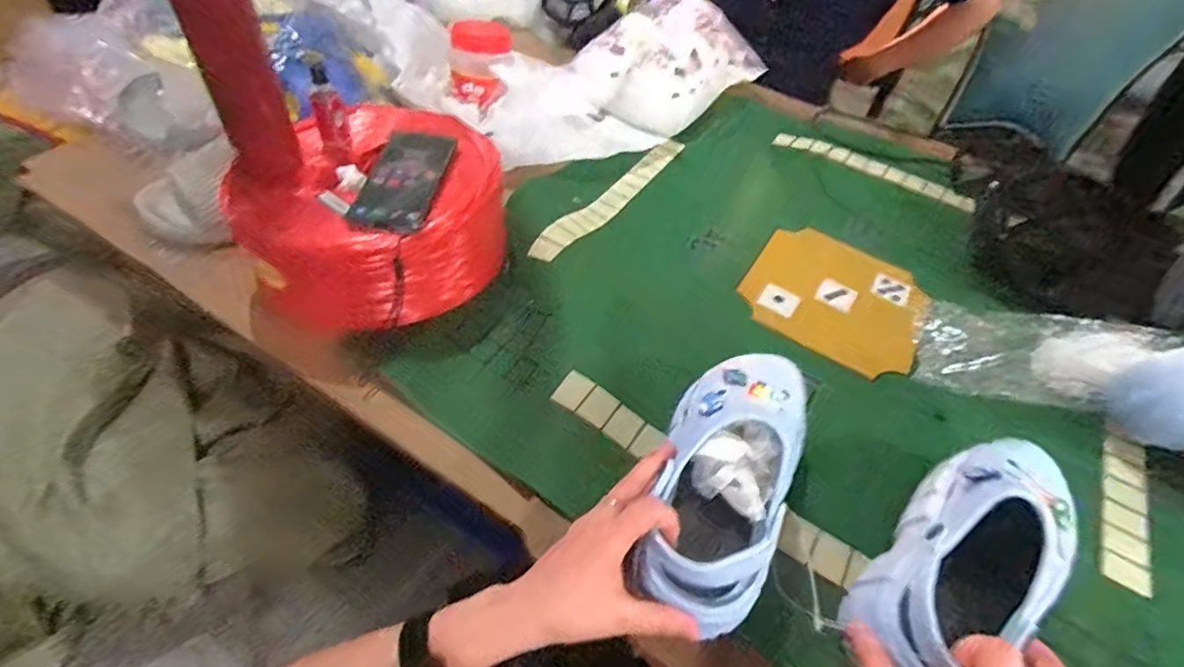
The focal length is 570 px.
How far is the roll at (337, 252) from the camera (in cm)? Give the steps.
Edge pixels: (223, 211), (503, 211)
Real size ≈ 32.2 cm
Size in pixels = 503 - 223 = 280 px
Depth = focal length * real size / size in pixels = 570 * 32.2 / 280 = 65.5 cm
